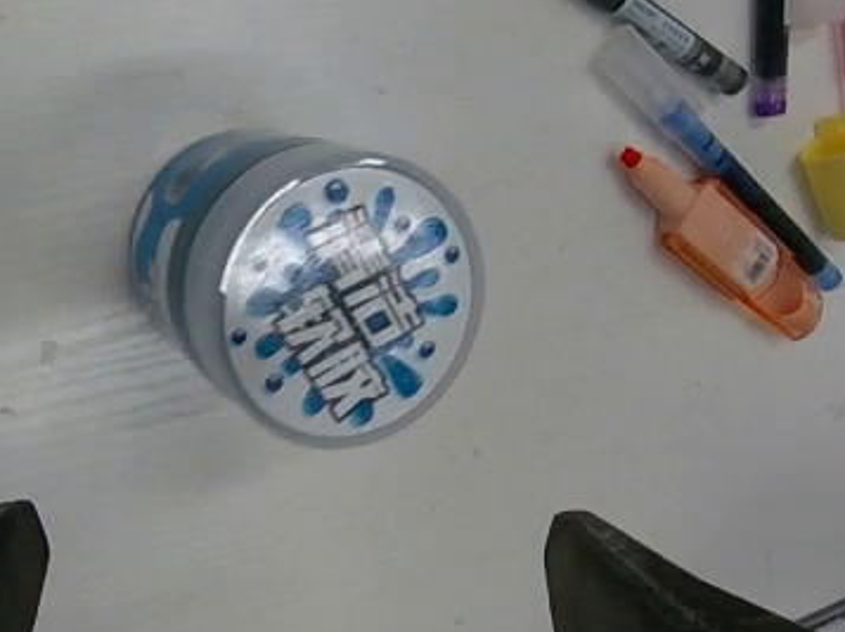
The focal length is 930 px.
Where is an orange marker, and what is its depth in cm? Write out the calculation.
Location: (706, 228)
Edges: (691, 267), (746, 214)
Span in the image = sqrt((746 - 691)^2 + (267 - 214)^2) = 76 px
Real span: about 2.5 cm
Distance from the camera = focal length * real span / span in the image = 930 * 2.5 / 76 = 30.6 cm
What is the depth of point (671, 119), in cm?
29.0
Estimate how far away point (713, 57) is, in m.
0.288
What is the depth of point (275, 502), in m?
0.287
